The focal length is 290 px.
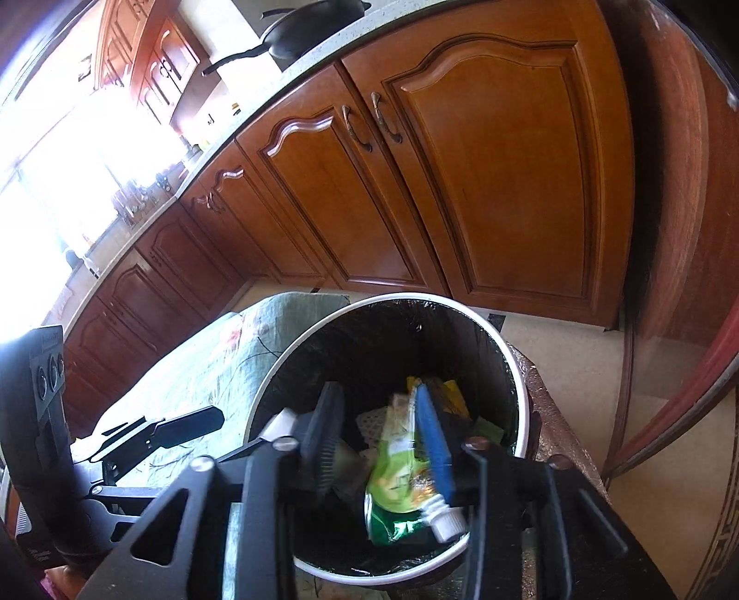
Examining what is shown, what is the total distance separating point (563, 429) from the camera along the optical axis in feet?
1.105

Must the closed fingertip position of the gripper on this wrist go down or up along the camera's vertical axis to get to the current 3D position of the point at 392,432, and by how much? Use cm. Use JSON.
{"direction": "down", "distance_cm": 4.6}

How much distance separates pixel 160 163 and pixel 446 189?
6.823 ft

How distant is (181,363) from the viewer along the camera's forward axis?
39.4 centimetres

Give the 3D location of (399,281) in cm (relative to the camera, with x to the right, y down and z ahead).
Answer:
(7.1, -10.5, 84.9)

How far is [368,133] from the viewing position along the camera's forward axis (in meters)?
0.474

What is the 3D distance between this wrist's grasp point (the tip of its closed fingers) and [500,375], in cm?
8.6

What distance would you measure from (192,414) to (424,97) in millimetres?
522

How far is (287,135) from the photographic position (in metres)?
0.564

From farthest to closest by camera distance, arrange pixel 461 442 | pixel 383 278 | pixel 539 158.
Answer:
pixel 383 278 → pixel 539 158 → pixel 461 442

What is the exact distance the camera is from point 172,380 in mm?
371

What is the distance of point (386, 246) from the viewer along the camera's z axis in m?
0.743

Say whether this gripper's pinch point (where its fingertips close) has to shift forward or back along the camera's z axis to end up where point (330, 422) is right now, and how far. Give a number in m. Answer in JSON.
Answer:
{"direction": "back", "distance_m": 0.032}

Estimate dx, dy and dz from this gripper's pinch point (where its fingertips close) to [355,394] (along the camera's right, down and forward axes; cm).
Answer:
(-2.0, 3.9, 14.0)

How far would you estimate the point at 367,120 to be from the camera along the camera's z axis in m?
0.447

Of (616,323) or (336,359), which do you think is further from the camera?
(616,323)

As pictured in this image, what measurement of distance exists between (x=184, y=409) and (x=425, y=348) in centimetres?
32.1

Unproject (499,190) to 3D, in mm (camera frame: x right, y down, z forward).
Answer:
(223, -229, 444)

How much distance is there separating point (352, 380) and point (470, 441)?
0.621 ft

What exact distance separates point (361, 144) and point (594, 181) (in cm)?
44.0

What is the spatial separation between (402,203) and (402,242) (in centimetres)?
12.7

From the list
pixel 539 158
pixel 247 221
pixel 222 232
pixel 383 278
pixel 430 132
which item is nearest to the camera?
pixel 539 158

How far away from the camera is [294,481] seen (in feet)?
0.226

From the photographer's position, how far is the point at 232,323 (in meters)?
0.376

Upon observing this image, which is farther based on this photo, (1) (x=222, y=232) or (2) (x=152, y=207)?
(2) (x=152, y=207)

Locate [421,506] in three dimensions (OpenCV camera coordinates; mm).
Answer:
(25, 105, 131)

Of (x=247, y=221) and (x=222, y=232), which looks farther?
(x=222, y=232)
